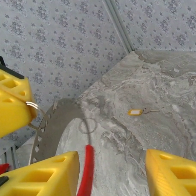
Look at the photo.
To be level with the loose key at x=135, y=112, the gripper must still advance 36.4 cm.
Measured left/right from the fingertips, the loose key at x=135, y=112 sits 7.7 cm right.
